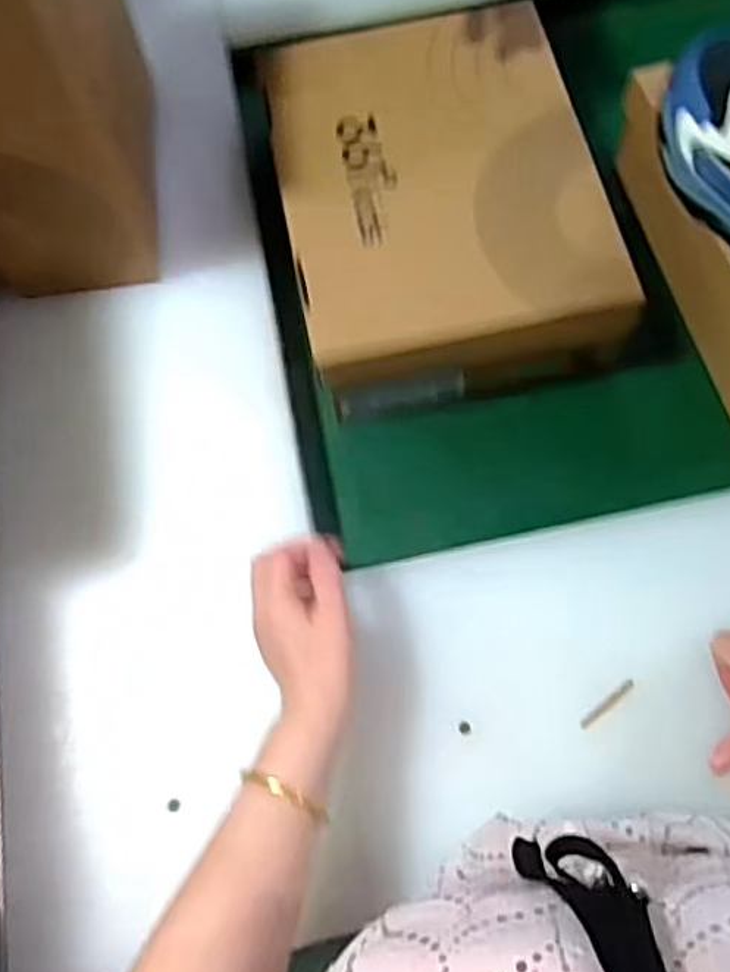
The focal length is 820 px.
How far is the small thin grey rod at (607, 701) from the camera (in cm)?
58.1
